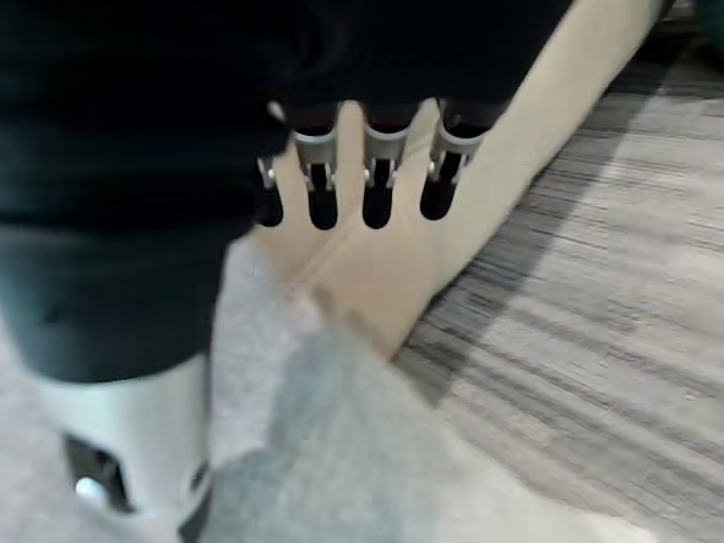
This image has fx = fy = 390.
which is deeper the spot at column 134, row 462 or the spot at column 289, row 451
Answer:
spot at column 289, row 451
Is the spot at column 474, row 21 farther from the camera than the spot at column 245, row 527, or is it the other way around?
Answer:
spot at column 245, row 527
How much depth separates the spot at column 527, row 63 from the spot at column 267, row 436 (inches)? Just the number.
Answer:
3.9
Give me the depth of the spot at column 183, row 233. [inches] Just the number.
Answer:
2.4
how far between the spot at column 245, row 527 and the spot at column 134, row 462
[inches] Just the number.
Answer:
3.6
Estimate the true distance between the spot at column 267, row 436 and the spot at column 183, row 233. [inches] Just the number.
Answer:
5.4
